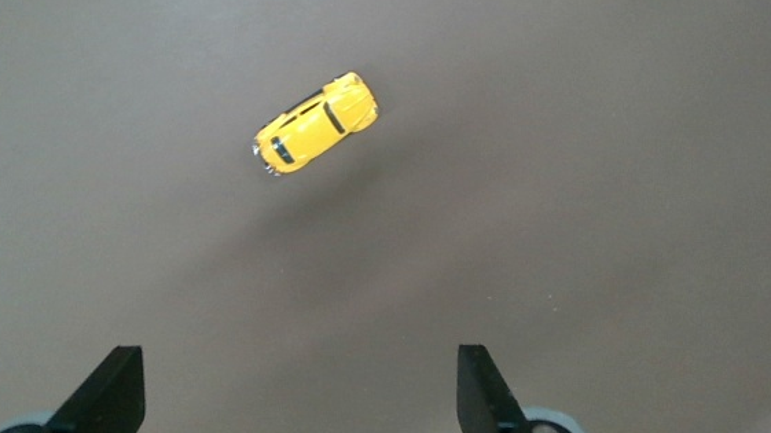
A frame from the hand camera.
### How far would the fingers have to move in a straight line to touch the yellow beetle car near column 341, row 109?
Approximately 29.1 centimeters.

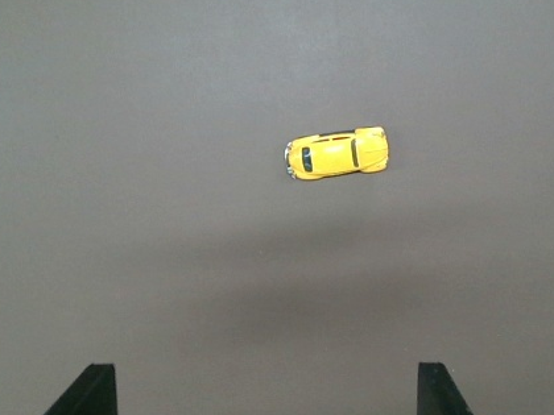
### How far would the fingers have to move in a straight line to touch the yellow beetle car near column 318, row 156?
Approximately 37.8 centimeters.

